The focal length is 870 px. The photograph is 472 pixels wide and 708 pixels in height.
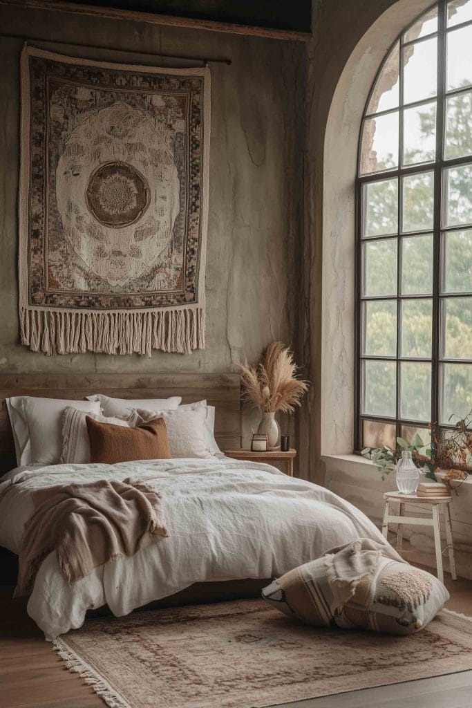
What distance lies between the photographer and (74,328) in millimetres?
5926

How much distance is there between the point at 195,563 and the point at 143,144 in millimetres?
3203

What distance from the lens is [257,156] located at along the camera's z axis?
21.2ft

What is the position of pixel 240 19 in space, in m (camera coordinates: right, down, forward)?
(0.03, -2.34, 6.12)

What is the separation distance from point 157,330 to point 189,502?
2.17 meters

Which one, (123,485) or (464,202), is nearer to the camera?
(123,485)

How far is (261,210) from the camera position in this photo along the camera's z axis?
6488 mm

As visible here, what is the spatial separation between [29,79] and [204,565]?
3.47 m

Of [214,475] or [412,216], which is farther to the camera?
[412,216]

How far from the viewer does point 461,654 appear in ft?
11.7

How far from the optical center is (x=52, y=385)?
584 cm

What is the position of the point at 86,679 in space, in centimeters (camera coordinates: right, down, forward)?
(-56, 122, 328)

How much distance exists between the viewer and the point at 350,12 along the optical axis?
233 inches

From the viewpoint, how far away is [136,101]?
19.9ft

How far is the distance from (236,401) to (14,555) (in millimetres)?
1966

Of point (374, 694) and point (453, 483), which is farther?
point (453, 483)

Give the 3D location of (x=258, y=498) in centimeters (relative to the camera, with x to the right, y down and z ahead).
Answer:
(11, 72, 437)

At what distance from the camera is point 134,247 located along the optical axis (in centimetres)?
610

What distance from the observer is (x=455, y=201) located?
539 centimetres

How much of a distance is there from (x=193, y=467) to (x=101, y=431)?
62 centimetres

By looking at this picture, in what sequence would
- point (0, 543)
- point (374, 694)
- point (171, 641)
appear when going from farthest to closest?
point (0, 543), point (171, 641), point (374, 694)

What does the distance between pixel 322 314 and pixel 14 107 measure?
2.53 meters

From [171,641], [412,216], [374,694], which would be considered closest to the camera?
[374,694]
